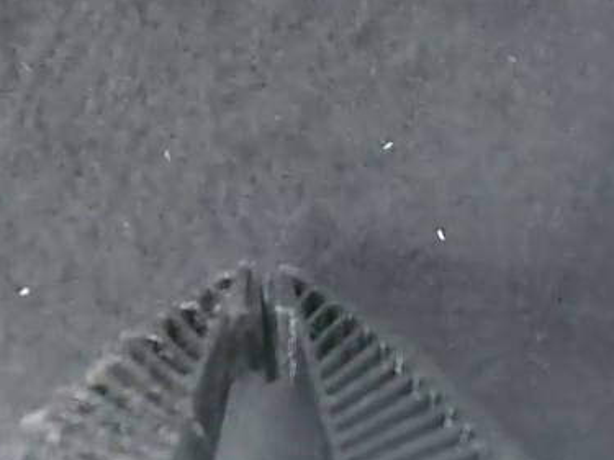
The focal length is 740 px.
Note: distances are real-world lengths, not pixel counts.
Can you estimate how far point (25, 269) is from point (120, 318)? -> Roughly 1.9 cm
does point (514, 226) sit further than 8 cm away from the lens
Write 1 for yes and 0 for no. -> 1
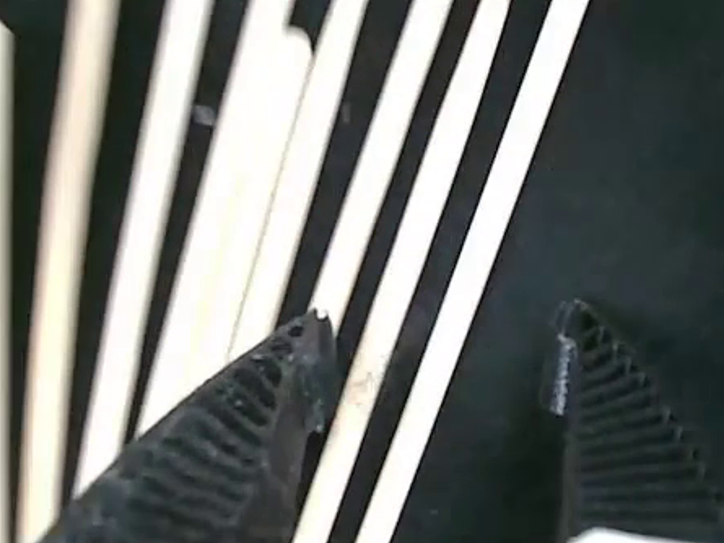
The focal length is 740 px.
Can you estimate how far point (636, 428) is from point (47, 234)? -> Roughly 9.8 cm
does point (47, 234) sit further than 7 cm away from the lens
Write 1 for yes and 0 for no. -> 1
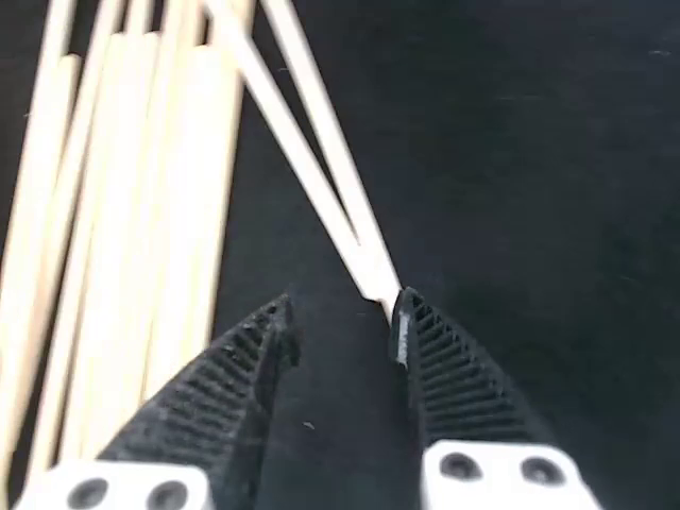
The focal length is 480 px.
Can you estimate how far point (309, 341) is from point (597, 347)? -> Roughly 10.2 cm
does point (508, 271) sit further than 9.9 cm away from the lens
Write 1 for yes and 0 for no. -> 1
